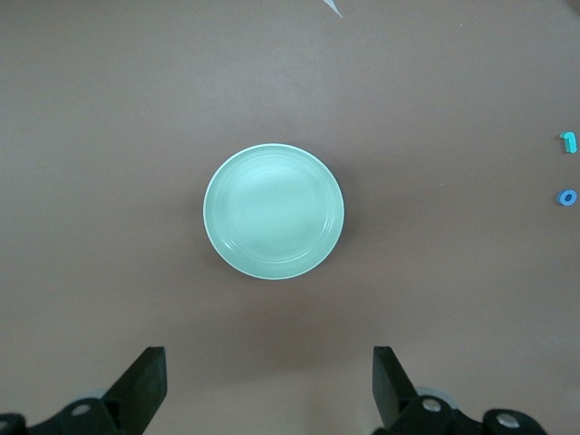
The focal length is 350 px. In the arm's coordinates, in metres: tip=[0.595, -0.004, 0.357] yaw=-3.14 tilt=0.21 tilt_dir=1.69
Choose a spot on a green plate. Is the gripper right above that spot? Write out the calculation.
Green plate: at (273, 204)
Going straight down, the gripper lands at: (278, 192)
Gap right in the image ≈ -0.009 m
Gap up in the image ≈ -0.018 m
Image right, in the arm's axes = (cos(yaw), sin(yaw)) = (cos(-3.14), sin(-3.14)) = (-1.000, -0.002)
Image up, in the arm's axes = (-sin(yaw), cos(yaw)) = (0.002, -1.000)
Move = gap right × image right + gap up × image up = -0.009 × (-1.000, -0.002) + (-0.018) × (0.002, -1.000) = (0.009, 0.018) m
New position = tip + move = (0.595, -0.004) + (0.009, 0.018) = (0.604, 0.014) m
Length of the move = √(0.009² + 0.018²) = 0.02012 m
Lined up (within 0.02 m)? 0.02012 ≥ 0.02, so no
